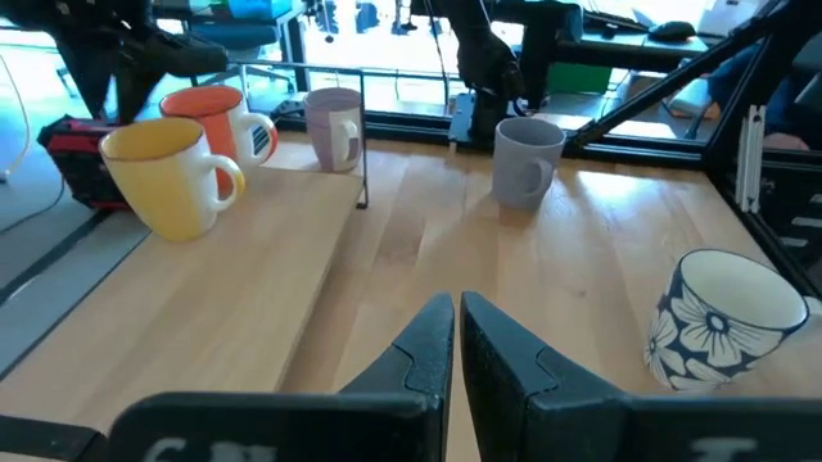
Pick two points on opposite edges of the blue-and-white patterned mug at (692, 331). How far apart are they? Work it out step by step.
Actual size ≈ 12.3 cm
Edge pixels: (648, 367), (770, 270)
Apparent size = √((770 − 648)² + (367 − 270)²) = 156 px
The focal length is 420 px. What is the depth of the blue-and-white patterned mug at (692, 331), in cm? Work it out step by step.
Depth = focal length × actual size ÷ apparent size = 420 × 12.3 ÷ 156 = 33.1 cm
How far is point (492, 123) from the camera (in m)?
0.672
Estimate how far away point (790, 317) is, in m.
0.295
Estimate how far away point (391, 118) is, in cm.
74.6
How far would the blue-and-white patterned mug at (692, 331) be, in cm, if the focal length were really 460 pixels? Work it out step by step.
Depth = focal length × actual size ÷ apparent size = 460 × 12.3 ÷ 156 = 36.3 cm
